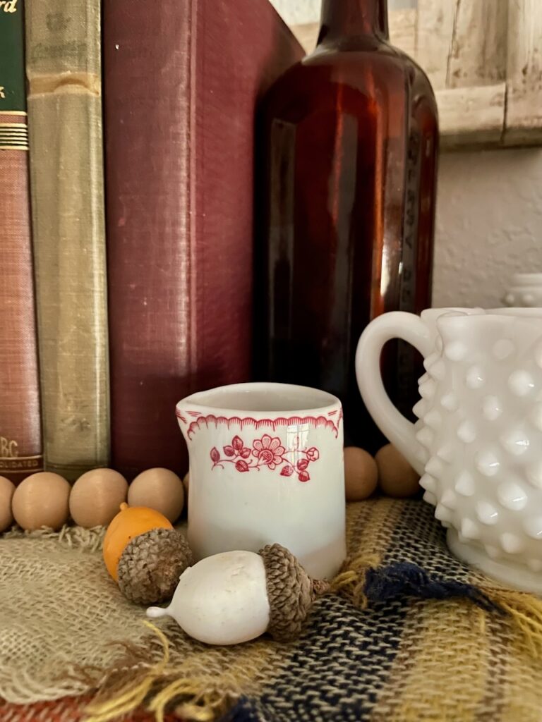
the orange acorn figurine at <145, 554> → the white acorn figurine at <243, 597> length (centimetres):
4.0
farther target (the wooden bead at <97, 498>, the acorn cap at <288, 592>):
wooden bead
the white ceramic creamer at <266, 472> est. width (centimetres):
5.1
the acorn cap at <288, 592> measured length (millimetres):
25
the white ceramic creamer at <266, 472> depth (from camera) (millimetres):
292
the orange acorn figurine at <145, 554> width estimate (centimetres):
2.4
